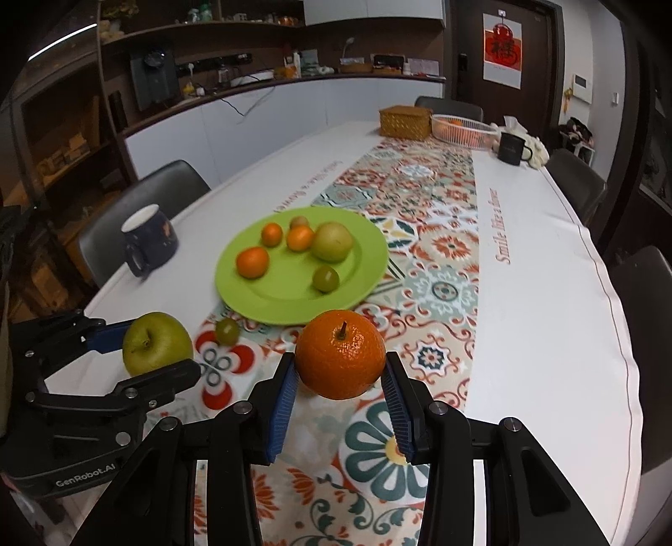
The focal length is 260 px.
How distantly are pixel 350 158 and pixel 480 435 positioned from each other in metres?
0.671

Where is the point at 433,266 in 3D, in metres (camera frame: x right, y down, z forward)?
(0.119, -0.029, 0.315)

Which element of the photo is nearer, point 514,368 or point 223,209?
point 514,368

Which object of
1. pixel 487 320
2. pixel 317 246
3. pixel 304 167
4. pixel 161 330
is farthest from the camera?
pixel 304 167

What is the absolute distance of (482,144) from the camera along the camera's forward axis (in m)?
0.687

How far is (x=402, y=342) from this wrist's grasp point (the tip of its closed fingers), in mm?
131

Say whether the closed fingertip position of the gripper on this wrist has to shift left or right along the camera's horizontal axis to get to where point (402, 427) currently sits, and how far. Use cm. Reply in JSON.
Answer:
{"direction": "right", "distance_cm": 2.0}

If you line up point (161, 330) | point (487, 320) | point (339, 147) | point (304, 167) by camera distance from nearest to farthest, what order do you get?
point (161, 330)
point (487, 320)
point (304, 167)
point (339, 147)

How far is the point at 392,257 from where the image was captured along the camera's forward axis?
33.1 cm

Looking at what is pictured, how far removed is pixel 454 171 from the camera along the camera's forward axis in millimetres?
541

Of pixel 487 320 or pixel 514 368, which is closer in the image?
pixel 514 368

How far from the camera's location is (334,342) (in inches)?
3.93

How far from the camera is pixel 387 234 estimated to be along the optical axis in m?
0.366

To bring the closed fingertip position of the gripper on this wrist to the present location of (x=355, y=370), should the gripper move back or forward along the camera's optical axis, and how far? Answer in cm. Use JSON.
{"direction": "back", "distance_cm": 3.2}

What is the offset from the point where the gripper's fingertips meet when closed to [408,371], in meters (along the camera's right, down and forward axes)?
(0.061, 0.039, 0.094)

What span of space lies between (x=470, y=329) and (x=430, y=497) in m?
0.233

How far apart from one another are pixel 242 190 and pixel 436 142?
645 mm

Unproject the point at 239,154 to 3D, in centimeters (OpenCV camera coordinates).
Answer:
(-51.6, -69.4, 113.2)

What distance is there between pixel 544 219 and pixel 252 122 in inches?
53.45

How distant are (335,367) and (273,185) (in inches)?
20.48

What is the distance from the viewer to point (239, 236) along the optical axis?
1.164 feet

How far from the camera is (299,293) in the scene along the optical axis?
291 millimetres

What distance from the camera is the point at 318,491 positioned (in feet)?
0.509

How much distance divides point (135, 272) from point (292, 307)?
0.280 meters

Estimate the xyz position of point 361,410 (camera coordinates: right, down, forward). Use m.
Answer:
(0.018, 0.102, 0.201)

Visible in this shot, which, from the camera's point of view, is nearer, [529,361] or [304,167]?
[529,361]

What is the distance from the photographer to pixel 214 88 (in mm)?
1070
